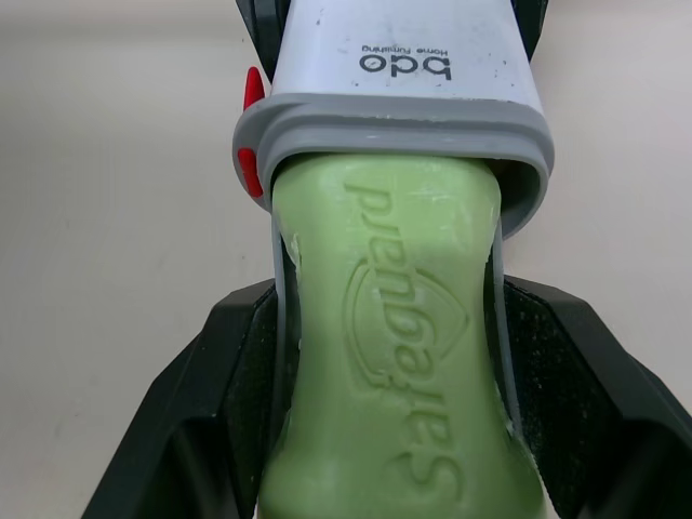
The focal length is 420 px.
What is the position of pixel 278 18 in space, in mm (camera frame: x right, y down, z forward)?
(-18, -62, 109)

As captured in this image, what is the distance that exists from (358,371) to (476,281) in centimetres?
2.7

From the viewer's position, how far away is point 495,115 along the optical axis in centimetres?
7.9

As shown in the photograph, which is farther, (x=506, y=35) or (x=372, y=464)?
(x=506, y=35)

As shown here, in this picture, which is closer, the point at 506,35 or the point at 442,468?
the point at 442,468

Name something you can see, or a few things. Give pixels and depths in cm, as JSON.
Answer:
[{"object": "green soap bar", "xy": [399, 356], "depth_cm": 6.8}]

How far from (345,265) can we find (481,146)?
3.4cm

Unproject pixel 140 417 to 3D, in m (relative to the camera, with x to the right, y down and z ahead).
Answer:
(-0.030, 0.023, 0.060)

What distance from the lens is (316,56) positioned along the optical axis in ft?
0.284

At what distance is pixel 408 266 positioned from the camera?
72 millimetres

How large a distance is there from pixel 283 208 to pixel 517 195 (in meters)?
0.051

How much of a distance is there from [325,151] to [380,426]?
4.9 cm

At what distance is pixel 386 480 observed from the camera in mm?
63

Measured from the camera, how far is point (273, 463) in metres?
0.070

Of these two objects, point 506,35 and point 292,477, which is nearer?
point 292,477

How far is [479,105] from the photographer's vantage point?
80 mm

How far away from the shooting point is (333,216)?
0.075 metres

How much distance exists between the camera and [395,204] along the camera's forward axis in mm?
76
